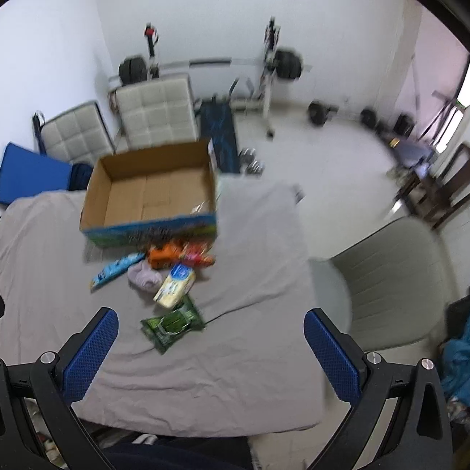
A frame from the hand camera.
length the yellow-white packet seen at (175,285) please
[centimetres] 9.7 cm or so.
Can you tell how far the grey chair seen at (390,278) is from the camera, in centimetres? 51.4 cm or so.
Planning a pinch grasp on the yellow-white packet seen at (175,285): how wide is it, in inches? It's about 2.1 in across.
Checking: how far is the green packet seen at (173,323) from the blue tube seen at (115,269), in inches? About 7.8 in.
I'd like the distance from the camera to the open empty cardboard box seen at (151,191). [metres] Somewhere near 0.614 m.
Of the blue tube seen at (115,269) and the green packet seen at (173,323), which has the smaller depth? Closer: the green packet
